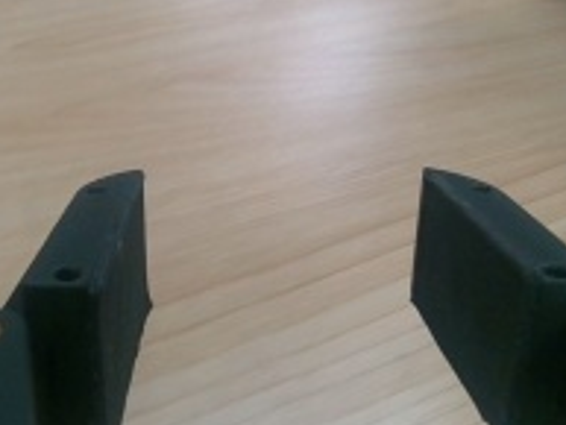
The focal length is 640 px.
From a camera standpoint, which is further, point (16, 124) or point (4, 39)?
point (4, 39)

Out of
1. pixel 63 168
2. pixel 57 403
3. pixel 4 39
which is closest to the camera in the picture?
pixel 57 403

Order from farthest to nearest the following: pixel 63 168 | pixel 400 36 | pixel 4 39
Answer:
pixel 400 36, pixel 4 39, pixel 63 168

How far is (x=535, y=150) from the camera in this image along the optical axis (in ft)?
0.858

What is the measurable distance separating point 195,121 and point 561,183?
0.142 m

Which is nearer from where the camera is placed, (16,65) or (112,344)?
(112,344)

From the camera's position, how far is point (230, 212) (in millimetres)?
221

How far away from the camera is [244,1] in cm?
32.2

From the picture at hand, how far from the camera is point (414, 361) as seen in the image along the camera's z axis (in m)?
0.191

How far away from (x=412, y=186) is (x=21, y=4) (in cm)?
21.1

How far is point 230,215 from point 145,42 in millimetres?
115

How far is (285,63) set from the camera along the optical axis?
287mm

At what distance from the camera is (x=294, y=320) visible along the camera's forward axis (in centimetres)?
19.5

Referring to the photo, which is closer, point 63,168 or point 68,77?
point 63,168

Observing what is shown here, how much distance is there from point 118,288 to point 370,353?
123 millimetres

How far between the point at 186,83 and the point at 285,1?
3.47 inches

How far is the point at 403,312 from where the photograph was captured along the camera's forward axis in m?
0.202

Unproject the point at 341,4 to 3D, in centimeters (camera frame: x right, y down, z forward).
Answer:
(2.9, -10.8, 32.8)

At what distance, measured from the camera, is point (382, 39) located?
0.308 meters

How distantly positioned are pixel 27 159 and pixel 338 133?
12.1 cm

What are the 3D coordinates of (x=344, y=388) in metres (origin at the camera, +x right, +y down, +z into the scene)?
(0.016, 0.049, 0.182)

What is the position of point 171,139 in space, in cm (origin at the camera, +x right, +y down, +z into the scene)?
(-4.4, -2.9, 24.4)

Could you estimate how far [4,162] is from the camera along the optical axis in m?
0.227
